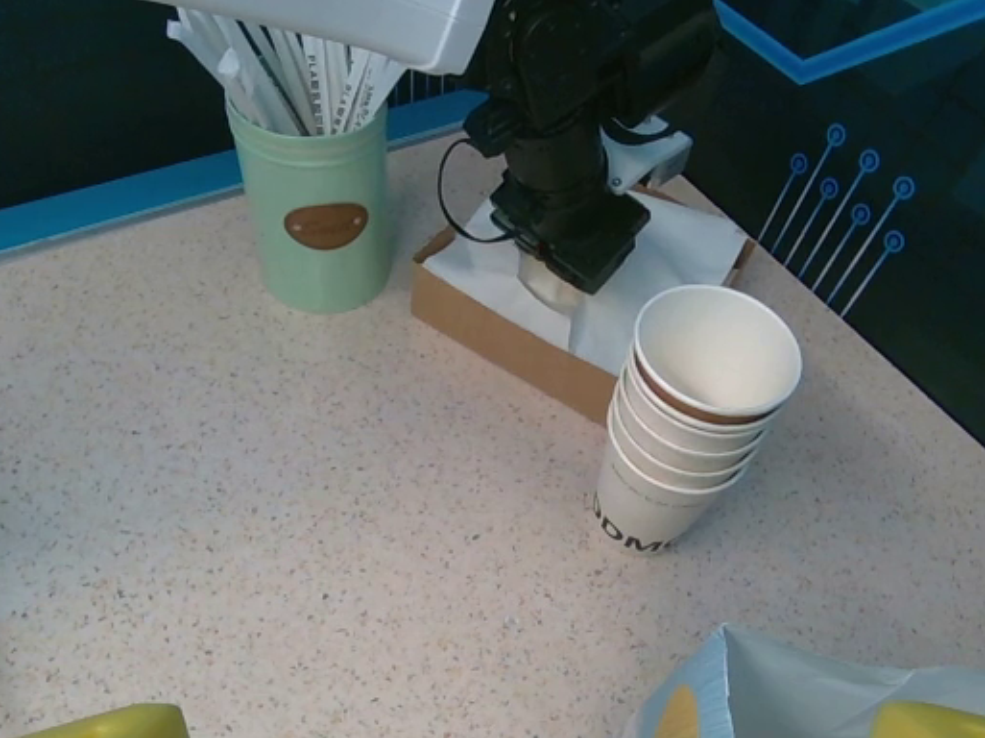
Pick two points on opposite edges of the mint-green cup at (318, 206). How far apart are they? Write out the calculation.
Physical span ≈ 9.7 cm
Opposite edges: (251, 209), (387, 203)
Apparent span = √((387 - 251)² + (209 - 203)²) = 136 px
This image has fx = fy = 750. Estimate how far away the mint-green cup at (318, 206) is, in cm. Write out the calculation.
Depth = focal length × physical span / apparent span = 750 × 9.7 / 136 = 53.5 cm
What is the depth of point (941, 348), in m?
0.61
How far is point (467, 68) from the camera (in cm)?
33.3
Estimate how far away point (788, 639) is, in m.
0.50
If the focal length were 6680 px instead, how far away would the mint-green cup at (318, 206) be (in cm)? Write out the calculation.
Depth = focal length × physical span / apparent span = 6680 × 9.7 / 136 = 476.4 cm
